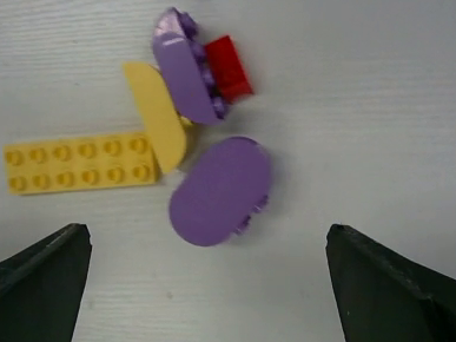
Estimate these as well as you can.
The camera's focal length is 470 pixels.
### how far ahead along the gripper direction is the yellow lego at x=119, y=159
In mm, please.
About 101 mm.

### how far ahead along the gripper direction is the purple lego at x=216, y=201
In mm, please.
About 66 mm.

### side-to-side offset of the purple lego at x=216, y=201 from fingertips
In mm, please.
5 mm right.

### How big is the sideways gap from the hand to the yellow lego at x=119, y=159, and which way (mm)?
51 mm left.

